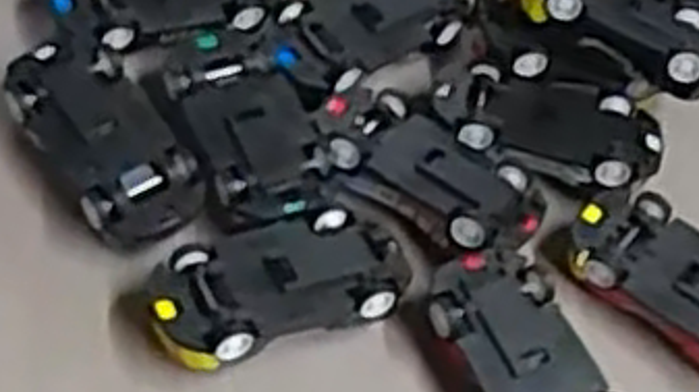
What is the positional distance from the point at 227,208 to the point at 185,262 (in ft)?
0.070

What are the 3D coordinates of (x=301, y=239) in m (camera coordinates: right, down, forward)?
(-0.012, 0.011, 0.355)

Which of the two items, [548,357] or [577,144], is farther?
[577,144]

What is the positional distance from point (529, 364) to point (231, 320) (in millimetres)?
73

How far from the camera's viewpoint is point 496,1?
41.4 centimetres

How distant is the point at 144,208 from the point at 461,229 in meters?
0.081

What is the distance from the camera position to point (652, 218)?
381 millimetres

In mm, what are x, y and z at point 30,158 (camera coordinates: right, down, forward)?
(-84, -10, 367)

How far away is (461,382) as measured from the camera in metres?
0.354

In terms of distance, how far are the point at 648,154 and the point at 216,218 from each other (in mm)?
122

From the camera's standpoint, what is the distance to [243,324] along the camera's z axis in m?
0.331

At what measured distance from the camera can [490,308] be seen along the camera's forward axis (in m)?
0.351

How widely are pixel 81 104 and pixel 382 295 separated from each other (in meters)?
0.093

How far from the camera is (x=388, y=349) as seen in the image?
358 millimetres

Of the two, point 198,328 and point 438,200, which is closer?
point 198,328

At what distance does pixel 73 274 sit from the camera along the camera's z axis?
352 millimetres

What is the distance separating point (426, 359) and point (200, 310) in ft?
0.203

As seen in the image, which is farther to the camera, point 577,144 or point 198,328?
point 577,144

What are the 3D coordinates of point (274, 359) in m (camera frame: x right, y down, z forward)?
(-0.018, 0.040, 0.349)

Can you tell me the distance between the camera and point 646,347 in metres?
0.375

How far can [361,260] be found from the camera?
0.350 m
